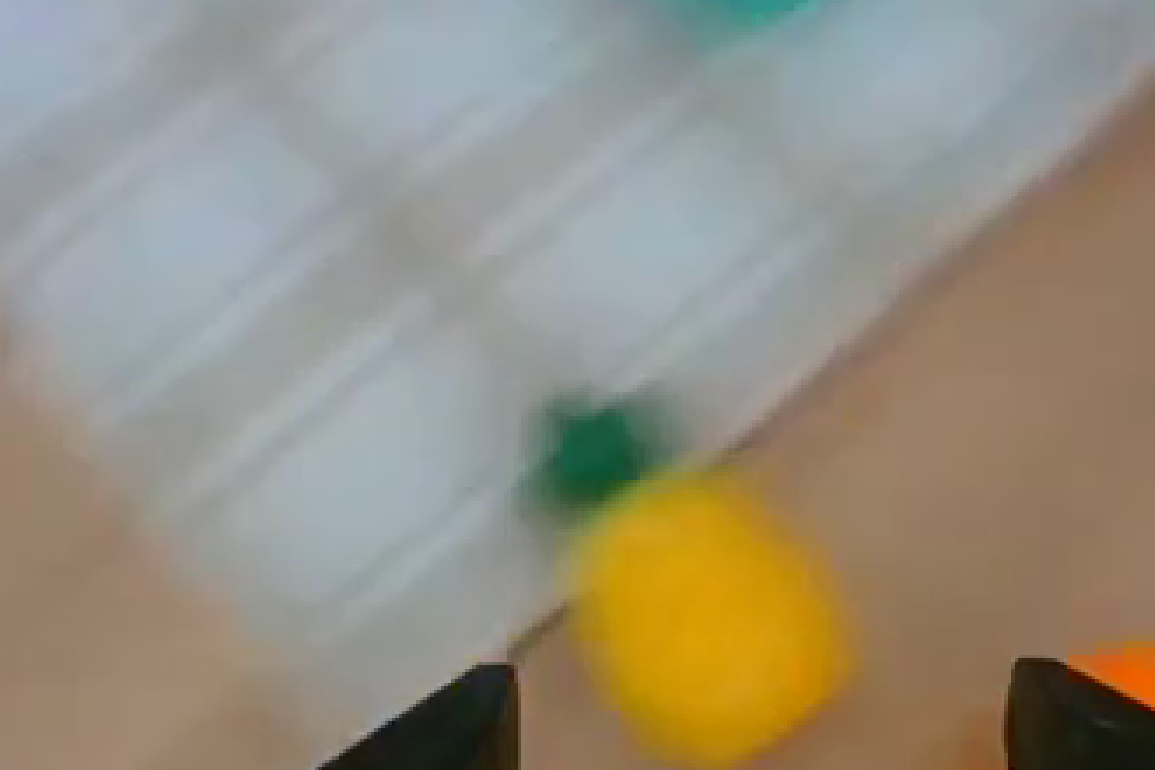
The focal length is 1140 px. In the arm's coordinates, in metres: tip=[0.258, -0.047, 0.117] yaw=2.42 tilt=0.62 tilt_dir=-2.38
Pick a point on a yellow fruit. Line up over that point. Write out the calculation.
Yellow fruit: at (705, 614)
Going straight down, the gripper lands at: (655, 766)
Gap right in the picture ≈ 0.007 m
Gap up in the picture ≈ 0.025 m
Picture right, in the arm's axes = (cos(yaw), sin(yaw)) = (cos(2.42), sin(2.42)) = (-0.751, 0.661)
Picture up, in the arm's axes = (-sin(yaw), cos(yaw)) = (-0.661, -0.751)
Move = gap right × picture right + gap up × picture up = 0.007 × (-0.751, 0.661) + 0.025 × (-0.661, -0.751) = (-0.022, -0.014) m
Target = tip + move = (0.258, -0.047) + (-0.022, -0.014) = (0.236, -0.061) m
Distance to move = √((-0.022)² + (-0.014)²) = 0.026 m
Lined up to begin with (within 0.02 m)? 0.026 ≥ 0.02, so no
